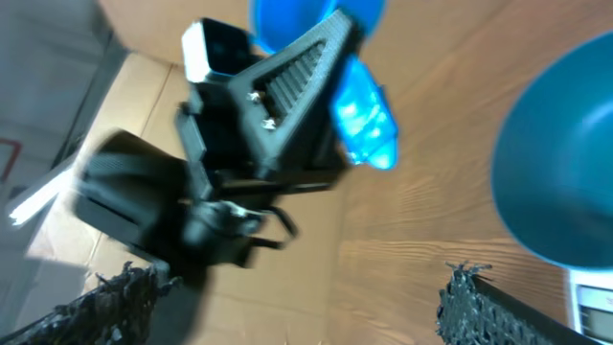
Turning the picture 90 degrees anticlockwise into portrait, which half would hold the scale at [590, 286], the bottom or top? Top
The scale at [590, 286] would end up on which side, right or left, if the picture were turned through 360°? Right
